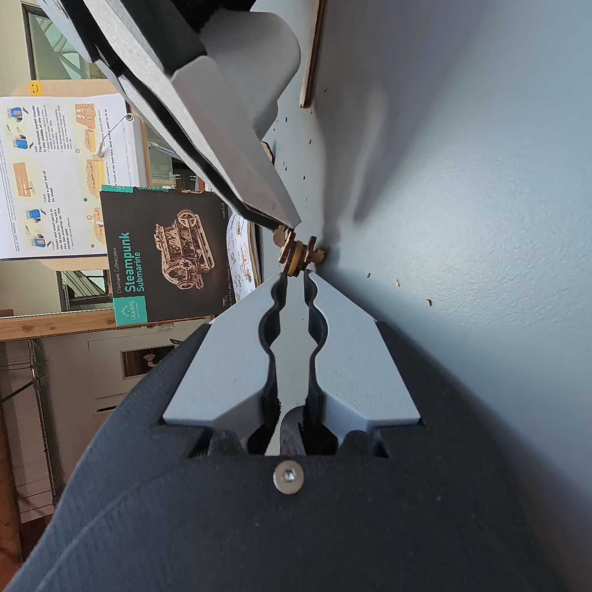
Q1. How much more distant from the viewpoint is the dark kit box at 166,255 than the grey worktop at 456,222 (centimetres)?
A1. About 32.2 centimetres

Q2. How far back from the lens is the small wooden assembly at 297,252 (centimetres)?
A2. About 13.6 centimetres

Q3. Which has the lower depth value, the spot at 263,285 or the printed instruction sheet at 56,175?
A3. The spot at 263,285

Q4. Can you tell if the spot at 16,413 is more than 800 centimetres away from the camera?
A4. Nope

